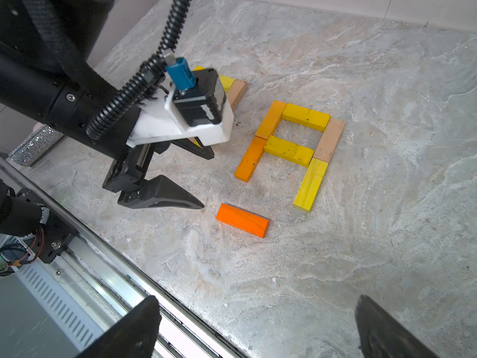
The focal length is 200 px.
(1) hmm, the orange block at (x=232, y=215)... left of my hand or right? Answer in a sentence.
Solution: The lateral correction needed for the orange block at (x=232, y=215) is to the left.
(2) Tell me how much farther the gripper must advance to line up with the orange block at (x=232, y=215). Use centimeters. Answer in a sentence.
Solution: The remaining forward travel before the fingers are even with the orange block at (x=232, y=215) is 22.7 cm.
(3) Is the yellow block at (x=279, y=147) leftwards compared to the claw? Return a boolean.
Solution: False
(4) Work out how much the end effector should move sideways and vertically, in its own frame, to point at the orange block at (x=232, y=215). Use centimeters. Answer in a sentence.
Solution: The alignment correction needed for the orange block at (x=232, y=215) in the gripper's frame is 4.1 cm left and 10.3 cm down.
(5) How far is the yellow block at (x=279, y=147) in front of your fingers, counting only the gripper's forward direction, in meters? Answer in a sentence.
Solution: The remaining forward travel before the fingers are even with the yellow block at (x=279, y=147) is 0.310 m.
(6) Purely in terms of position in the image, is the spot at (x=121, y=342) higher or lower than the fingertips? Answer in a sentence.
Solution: In the image, the spot at (x=121, y=342) appears lower than the fingertips.
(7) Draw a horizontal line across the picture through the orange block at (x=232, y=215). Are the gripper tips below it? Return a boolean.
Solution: True.
